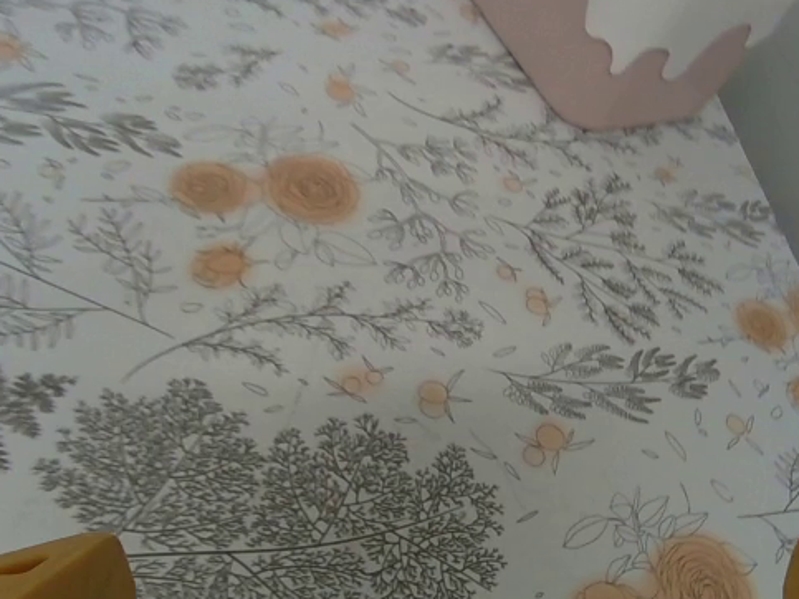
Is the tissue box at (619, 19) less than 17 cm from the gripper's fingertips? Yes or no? No
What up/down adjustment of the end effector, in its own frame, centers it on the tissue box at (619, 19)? 6.9 cm up
